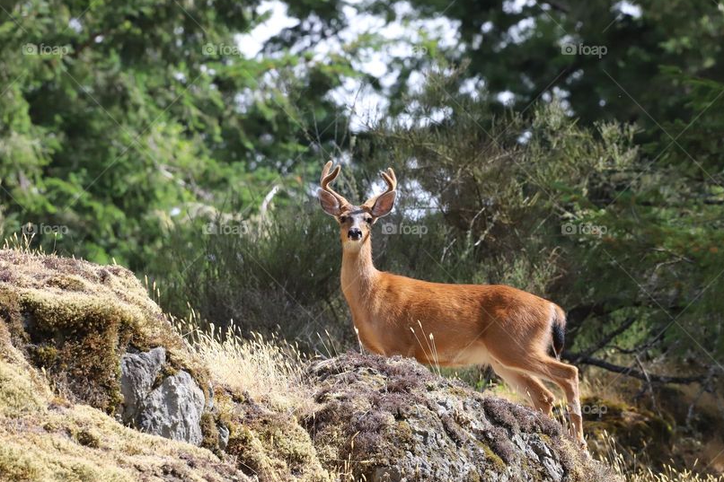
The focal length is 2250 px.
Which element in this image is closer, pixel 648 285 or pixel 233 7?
pixel 648 285

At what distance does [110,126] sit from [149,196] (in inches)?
62.5

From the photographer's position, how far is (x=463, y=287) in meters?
19.1

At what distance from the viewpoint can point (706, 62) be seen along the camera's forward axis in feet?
134

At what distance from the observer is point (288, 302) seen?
24665mm

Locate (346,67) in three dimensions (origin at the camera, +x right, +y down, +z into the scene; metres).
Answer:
(-0.33, -3.68, 47.80)

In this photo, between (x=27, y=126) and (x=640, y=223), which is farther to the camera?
(x=27, y=126)

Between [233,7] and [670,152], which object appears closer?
[670,152]

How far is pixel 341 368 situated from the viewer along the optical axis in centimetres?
1473

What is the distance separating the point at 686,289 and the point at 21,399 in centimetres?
1391

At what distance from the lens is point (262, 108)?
4844 cm

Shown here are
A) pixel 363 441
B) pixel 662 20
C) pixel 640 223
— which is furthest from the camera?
pixel 662 20

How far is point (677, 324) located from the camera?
23977mm

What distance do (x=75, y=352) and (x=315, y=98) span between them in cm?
3637

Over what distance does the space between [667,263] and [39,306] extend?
13.2m

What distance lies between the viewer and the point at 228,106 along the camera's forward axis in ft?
170

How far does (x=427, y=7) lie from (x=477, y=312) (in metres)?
33.1

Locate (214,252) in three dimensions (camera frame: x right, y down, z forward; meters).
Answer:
(-1.74, 0.14, 26.55)

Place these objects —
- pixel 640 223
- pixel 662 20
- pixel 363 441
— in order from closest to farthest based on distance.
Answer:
pixel 363 441 → pixel 640 223 → pixel 662 20

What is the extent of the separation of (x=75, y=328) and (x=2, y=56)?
2800 cm

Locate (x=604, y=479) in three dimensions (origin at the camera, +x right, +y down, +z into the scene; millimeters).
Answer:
(1602, 1581, 14868)

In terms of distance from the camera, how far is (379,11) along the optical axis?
2127 inches

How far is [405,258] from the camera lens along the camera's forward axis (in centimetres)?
2660
